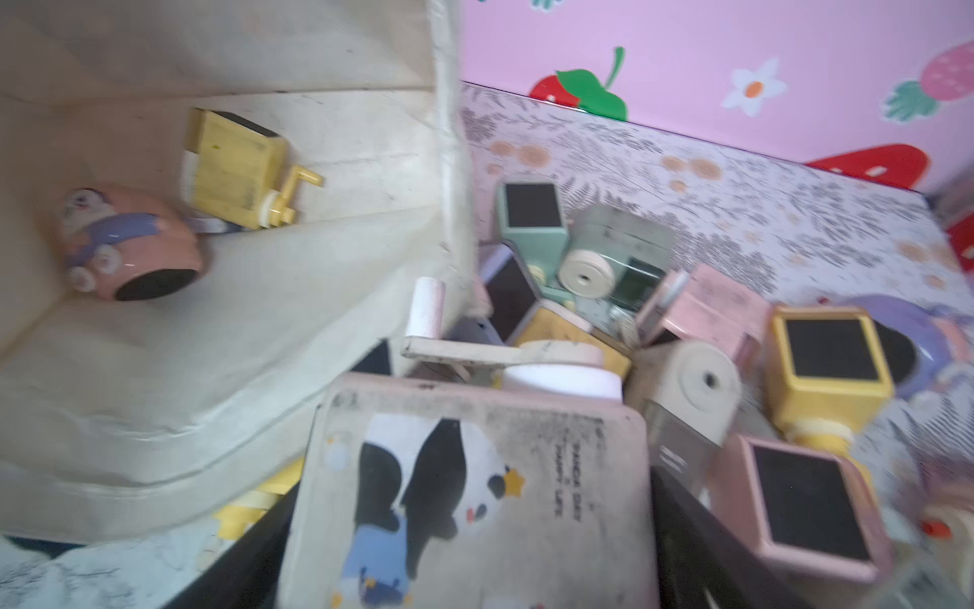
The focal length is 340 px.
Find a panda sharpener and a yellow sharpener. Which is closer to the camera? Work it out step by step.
Panda sharpener: pixel (473, 490), depth ~ 6.5 cm
Yellow sharpener: pixel (238, 168), depth ~ 29.5 cm
Depths: 6.5 < 29.5
Closer: panda sharpener
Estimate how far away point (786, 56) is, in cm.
39.9
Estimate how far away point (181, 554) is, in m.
0.212
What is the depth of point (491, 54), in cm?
52.2
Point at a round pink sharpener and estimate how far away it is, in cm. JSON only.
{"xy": [127, 242], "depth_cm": 24.9}
